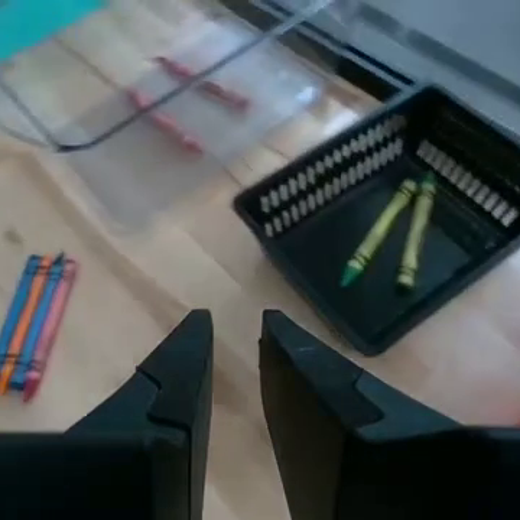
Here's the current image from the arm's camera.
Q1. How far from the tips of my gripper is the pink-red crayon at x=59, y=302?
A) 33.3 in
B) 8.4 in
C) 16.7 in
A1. B)

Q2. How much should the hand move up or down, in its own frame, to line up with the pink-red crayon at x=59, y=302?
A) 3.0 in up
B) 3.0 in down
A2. B)

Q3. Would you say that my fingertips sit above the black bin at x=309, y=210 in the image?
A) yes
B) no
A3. B)

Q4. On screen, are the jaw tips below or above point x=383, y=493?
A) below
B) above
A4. B)

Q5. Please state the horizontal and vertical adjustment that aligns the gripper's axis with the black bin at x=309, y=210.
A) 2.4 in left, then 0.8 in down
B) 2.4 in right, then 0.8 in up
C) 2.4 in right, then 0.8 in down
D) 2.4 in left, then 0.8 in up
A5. C)

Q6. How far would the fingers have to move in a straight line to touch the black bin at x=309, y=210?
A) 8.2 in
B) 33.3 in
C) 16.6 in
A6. A)

